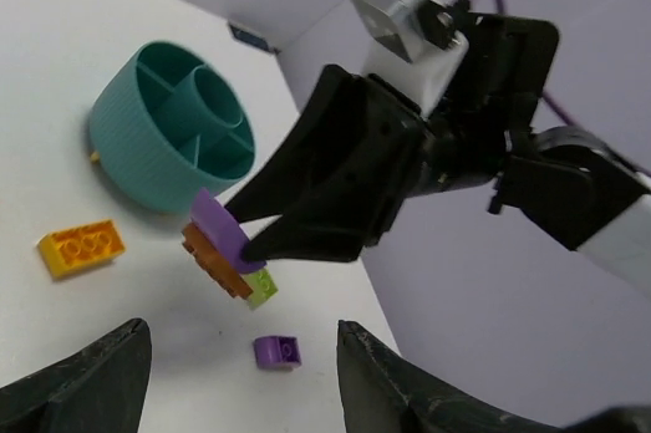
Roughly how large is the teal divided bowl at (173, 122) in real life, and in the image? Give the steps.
Actual size ≈ 13.7 cm
Edge pixels: (115, 77), (227, 189)
Size in the image = sqrt((227 - 115)^2 + (189 - 77)^2) = 158 px
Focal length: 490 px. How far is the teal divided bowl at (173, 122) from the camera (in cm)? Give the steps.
Distance = focal length * actual size / size in the image = 490 * 13.7 / 158 = 42.5 cm
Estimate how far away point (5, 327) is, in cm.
35.0
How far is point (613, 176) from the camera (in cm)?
29.5
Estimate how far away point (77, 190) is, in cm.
44.0
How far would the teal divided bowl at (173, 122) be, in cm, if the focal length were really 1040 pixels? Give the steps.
Distance = focal length * actual size / size in the image = 1040 * 13.7 / 158 = 90.2 cm
